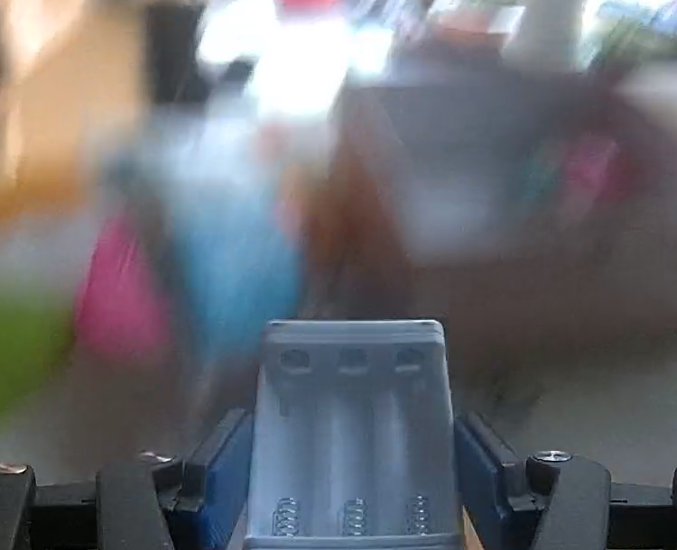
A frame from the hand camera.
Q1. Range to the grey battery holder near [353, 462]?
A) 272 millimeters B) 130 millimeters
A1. B

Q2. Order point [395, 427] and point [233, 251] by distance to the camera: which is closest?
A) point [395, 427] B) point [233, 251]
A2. A

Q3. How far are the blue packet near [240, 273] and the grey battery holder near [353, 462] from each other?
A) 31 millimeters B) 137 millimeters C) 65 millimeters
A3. B

